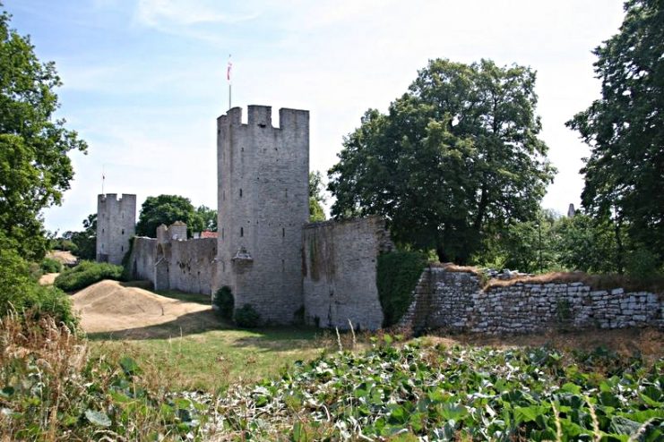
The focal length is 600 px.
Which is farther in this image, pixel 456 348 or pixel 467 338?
pixel 467 338

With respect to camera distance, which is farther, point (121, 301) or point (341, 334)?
point (121, 301)

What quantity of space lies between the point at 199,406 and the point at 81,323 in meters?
18.5

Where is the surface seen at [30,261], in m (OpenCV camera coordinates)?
(-9.97, 1.35, 19.66)

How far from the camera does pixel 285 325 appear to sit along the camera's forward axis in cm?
2442

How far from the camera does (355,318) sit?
67.8ft

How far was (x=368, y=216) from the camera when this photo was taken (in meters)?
20.1

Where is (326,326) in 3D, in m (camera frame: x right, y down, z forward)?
(-0.21, 4.04, 22.83)

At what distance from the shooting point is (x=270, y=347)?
1677 centimetres

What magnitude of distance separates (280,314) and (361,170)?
22.3ft

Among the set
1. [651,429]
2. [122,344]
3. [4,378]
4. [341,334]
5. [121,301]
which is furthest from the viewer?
[121,301]

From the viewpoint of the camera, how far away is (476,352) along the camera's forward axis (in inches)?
380

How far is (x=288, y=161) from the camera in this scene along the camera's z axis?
25047mm

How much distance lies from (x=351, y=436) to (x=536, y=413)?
1.62 meters

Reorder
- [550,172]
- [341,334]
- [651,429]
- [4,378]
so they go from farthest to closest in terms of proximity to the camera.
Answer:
[550,172]
[341,334]
[4,378]
[651,429]

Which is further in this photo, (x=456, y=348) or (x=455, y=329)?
(x=455, y=329)

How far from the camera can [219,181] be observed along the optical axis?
26219 millimetres

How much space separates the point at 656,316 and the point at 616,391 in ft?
22.5

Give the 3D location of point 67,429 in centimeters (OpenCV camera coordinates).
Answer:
(-224, 177, 504)

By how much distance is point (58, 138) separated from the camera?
22.4m

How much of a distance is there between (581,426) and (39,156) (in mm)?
20694

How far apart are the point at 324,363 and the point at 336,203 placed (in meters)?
17.0

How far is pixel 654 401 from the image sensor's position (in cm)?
558
